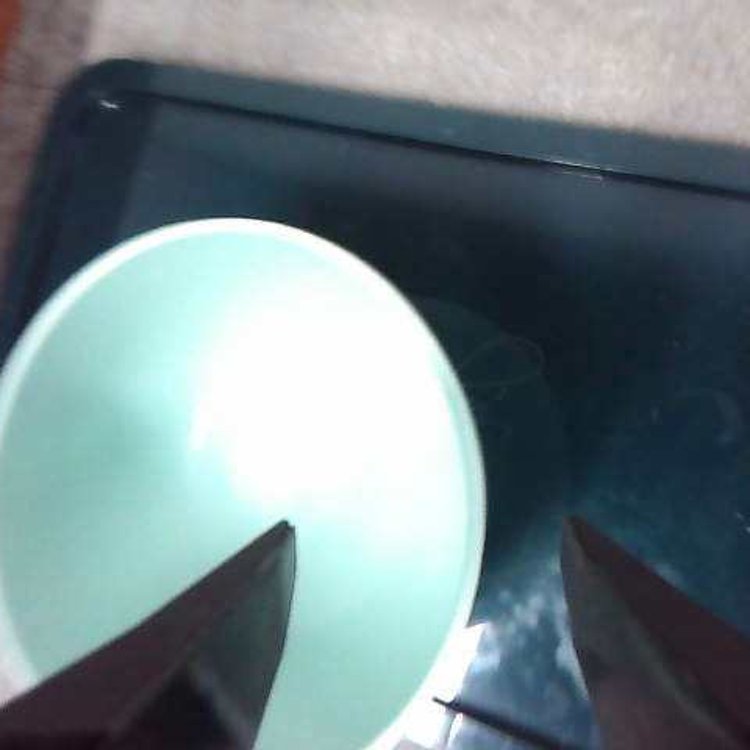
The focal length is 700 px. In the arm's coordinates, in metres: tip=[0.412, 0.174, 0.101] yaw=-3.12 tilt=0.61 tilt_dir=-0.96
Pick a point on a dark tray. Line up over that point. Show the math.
Dark tray: pixel (671, 321)
Going straight down, the gripper lands at: (458, 534)
Error right in the image ~ 0.039 m
Error up in the image ~ 0.050 m
Image right, in the arm's axes = (cos(yaw), sin(yaw)) = (cos(-3.12), sin(-3.12)) = (-1.000, -0.022)
Image up, in the arm's axes = (-sin(yaw), cos(yaw)) = (0.022, -1.000)
Move = error right * image right + error up * image up = 0.039 * (-1.000, -0.022) + 0.050 * (0.022, -1.000) = (-0.038, -0.051) m
Goal = tip + move = (0.412, 0.174) + (-0.038, -0.051) = (0.374, 0.123) m
Length of the move = sqrt((-0.038)**2 + (-0.051)**2) = 0.064 m
Lined up to begin with (within 0.02 m)? 0.064 >= 0.02, so no
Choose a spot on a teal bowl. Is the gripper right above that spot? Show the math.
Teal bowl: pixel (227, 378)
Going straight down, the gripper lands at: (458, 534)
Error right in the image ~ -0.080 m
Error up in the image ~ 0.037 m
Image right, in the arm's axes = (cos(yaw), sin(yaw)) = (cos(-3.12), sin(-3.12)) = (-1.000, -0.022)
Image up, in the arm's axes = (-sin(yaw), cos(yaw)) = (0.022, -1.000)
Move = error right * image right + error up * image up = -0.080 * (-1.000, -0.022) + 0.037 * (0.022, -1.000) = (0.081, -0.035) m
Goal = tip + move = (0.412, 0.174) + (0.081, -0.035) = (0.493, 0.139) m
Length of the move = sqrt(0.081**2 + (-0.035)**2) = 0.088 m
Lined up (within 0.02 m)? 0.088 >= 0.02, so no
